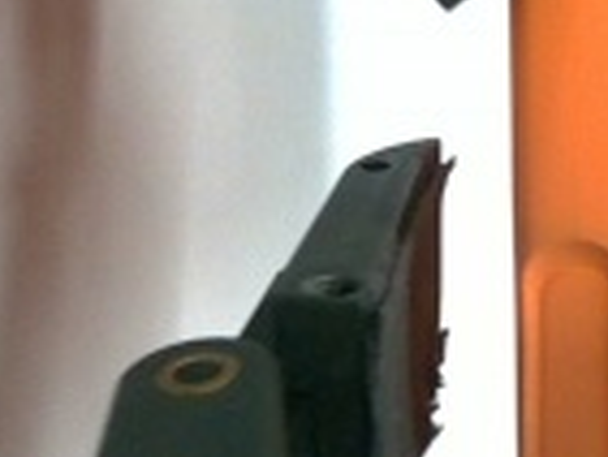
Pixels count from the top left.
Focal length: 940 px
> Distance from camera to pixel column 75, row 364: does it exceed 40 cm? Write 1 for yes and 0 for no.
0
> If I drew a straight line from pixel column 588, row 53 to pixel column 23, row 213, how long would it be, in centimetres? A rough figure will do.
9 cm.
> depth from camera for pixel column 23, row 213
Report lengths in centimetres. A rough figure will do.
14 cm.
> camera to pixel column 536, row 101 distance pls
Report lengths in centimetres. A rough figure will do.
7 cm.
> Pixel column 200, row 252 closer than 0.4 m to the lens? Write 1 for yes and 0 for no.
1
